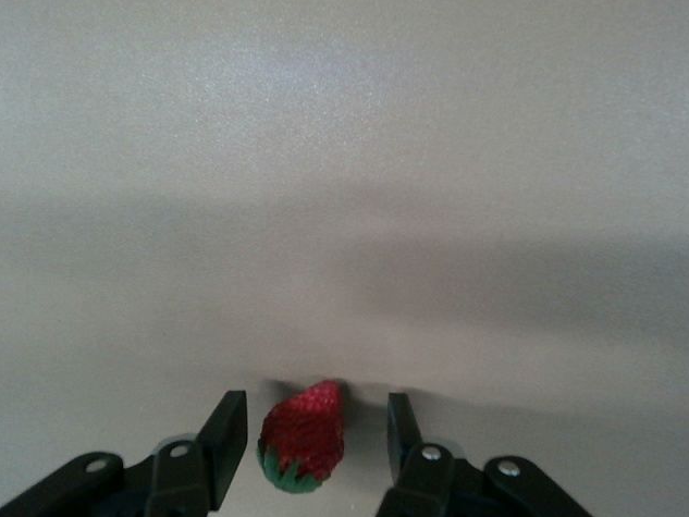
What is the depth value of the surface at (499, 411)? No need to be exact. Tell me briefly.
15 cm, roughly.
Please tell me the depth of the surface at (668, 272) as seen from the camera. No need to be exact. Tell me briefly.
It's about 14 cm away.
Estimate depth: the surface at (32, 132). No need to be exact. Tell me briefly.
The surface at (32, 132) sits about 17 cm away.
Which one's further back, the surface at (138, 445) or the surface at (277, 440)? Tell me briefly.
The surface at (138, 445), I'd say.
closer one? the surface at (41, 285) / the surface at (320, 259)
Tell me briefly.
That's the surface at (320, 259).
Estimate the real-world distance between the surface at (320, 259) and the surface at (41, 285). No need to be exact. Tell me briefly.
About 13 cm.
